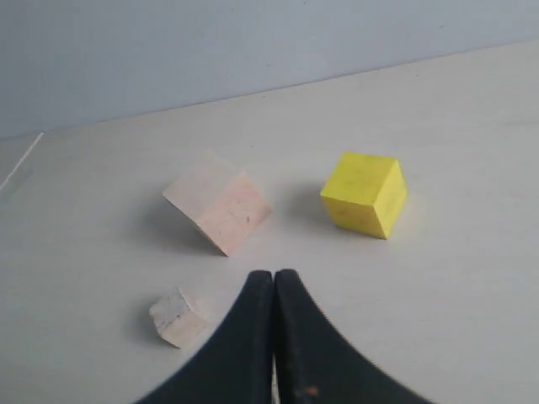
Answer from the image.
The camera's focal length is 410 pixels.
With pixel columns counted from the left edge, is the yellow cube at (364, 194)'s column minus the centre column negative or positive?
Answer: positive
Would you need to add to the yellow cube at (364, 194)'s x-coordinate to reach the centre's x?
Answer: no
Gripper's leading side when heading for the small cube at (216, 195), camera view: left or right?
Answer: left
